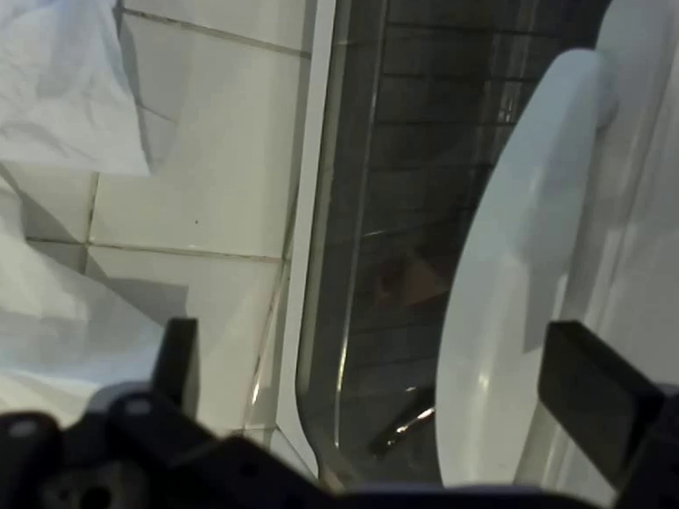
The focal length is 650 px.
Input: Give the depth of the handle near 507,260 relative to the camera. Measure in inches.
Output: 6.4 inches
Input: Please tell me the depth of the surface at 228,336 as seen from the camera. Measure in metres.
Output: 0.366 metres
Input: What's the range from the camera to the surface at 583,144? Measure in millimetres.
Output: 162 millimetres
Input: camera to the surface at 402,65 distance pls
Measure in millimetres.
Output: 286 millimetres
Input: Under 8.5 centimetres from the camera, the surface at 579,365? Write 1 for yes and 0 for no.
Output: 0
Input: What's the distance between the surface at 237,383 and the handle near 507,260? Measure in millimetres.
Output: 251 millimetres
